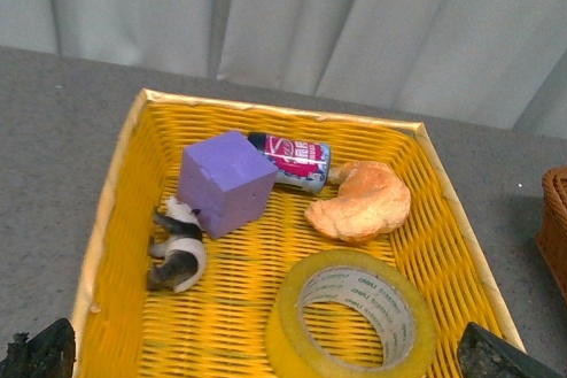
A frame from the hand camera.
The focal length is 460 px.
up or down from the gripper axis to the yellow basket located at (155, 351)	Down
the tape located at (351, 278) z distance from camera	34.4 cm
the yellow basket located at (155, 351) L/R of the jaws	Left
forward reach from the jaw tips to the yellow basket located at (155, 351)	17.0 cm
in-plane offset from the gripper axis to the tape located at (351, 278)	8.9 cm right; 12.1 cm down
